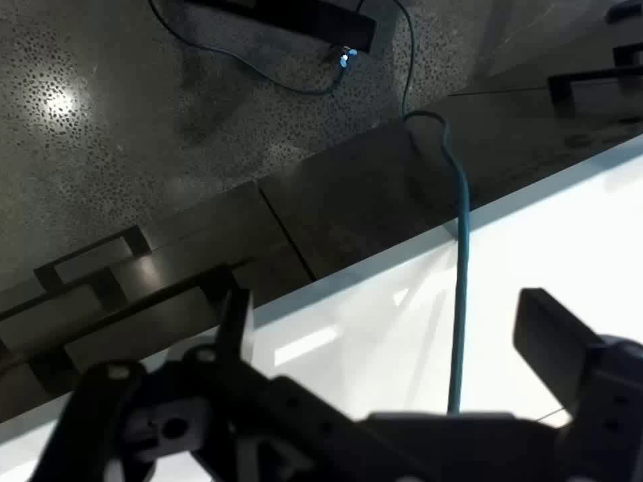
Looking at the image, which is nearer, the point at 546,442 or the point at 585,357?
the point at 546,442

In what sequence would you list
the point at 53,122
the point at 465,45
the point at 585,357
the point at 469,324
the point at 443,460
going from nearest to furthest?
the point at 443,460 < the point at 585,357 < the point at 469,324 < the point at 53,122 < the point at 465,45

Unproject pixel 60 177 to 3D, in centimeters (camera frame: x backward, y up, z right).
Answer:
(-112.8, 15.1, -61.5)

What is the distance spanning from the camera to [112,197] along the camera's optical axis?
1163mm

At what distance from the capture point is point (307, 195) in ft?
2.58

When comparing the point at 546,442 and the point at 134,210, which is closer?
the point at 546,442

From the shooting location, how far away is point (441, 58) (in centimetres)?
125.0

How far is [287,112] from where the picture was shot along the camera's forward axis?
1198 millimetres

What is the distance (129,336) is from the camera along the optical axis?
46.8 centimetres

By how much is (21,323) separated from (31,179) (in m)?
0.57

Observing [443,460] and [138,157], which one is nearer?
[443,460]

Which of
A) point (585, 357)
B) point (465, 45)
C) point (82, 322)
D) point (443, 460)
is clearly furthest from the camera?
point (465, 45)

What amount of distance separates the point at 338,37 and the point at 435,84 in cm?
30.7

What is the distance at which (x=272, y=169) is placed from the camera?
1.22 m

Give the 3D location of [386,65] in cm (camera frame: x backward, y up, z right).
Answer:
(-121.9, 43.0, 15.9)

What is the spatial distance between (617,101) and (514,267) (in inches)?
12.78

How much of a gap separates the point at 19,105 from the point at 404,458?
1258mm

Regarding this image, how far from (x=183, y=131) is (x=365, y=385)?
0.90m

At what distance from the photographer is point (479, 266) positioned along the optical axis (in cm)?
42.3

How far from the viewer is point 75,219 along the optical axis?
3.803 ft

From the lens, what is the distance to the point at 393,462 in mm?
75

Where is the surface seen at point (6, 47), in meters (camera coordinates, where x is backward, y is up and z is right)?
(-1.033, 0.419, -0.683)

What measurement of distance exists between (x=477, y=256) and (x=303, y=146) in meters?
0.86
